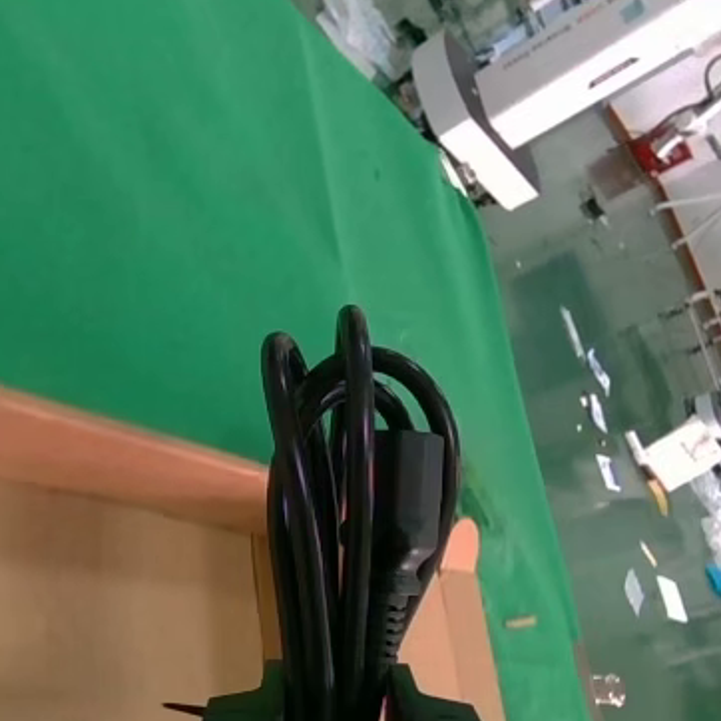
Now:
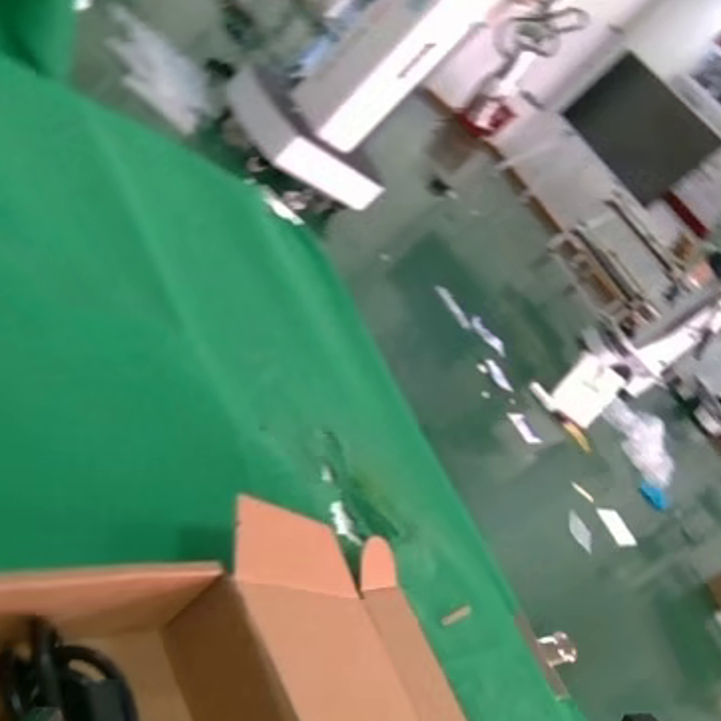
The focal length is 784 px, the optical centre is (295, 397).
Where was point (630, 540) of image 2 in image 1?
[681, 616]
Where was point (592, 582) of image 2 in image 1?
[631, 645]
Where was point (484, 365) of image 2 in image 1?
[587, 399]
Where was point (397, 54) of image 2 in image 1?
[595, 61]
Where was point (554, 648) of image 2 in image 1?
[605, 687]
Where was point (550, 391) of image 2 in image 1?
[645, 444]
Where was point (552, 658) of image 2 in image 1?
[600, 696]
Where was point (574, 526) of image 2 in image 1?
[629, 585]
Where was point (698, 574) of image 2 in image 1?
out of view
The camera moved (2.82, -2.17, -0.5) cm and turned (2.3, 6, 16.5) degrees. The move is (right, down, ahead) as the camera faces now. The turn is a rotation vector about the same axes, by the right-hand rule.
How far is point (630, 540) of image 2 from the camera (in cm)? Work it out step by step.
In image 1: (681, 616)
Lens distortion: small
Corrected for the turn = (681, 616) rotated by (-2.3, -6, -16.5) degrees = (635, 535)
Disparity in x = 635 - 630 = 5 px, too small to triangulate
Depth ≈ 356.8 cm
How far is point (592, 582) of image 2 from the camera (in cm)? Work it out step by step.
In image 1: (631, 645)
Lens distortion: small
Corrected for the turn = (631, 645) rotated by (-2.3, -6, -16.5) degrees = (600, 577)
Disparity in x = 600 - 592 = 8 px, too small to triangulate
Depth ≈ 298.5 cm
